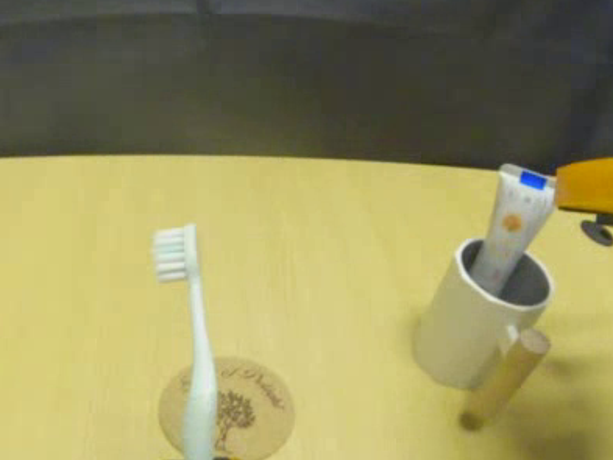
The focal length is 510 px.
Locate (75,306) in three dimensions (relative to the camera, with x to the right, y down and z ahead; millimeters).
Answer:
(-179, 67, 356)

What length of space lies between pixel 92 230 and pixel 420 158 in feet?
1.68

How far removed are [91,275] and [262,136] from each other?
0.39 m

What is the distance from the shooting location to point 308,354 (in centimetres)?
36.1

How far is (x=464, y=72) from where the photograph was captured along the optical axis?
688 millimetres

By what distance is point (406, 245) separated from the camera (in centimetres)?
50.4

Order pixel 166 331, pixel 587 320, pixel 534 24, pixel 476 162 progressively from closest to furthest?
pixel 166 331 → pixel 587 320 → pixel 534 24 → pixel 476 162

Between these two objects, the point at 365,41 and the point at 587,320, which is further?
the point at 365,41

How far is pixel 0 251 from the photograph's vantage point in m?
0.39

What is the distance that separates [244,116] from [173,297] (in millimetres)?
379

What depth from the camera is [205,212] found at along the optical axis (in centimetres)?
49.6

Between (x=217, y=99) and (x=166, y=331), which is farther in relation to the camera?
(x=217, y=99)

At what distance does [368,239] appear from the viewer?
1.644ft

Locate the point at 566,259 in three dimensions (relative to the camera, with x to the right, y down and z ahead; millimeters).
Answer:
(316, 33, 542)

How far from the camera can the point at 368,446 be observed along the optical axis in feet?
0.99

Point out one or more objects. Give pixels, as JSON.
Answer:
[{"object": "white cup", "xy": [478, 322]}, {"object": "round cork coaster", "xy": [226, 409]}, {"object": "toothpaste tube", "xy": [509, 225]}]

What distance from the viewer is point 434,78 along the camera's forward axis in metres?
0.69

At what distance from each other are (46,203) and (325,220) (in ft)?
0.96
